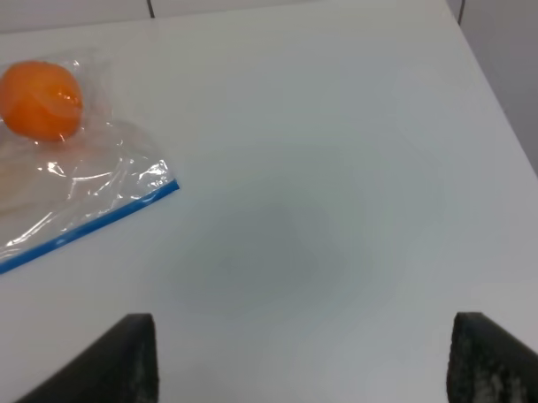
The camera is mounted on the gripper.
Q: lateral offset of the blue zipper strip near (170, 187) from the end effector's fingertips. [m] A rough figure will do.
Left 0.10 m
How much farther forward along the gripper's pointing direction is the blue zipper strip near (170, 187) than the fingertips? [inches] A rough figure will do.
14 in
